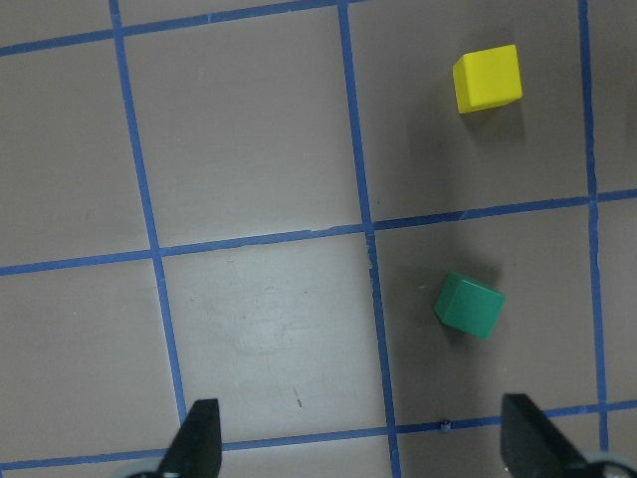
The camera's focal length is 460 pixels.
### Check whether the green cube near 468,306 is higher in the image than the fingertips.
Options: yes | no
yes

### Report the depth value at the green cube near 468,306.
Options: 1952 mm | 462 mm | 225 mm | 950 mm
462 mm

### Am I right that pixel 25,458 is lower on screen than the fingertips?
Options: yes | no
yes

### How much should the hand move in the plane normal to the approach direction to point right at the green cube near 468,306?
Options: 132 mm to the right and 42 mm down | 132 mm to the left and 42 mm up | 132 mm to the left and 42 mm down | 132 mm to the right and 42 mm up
132 mm to the right and 42 mm down

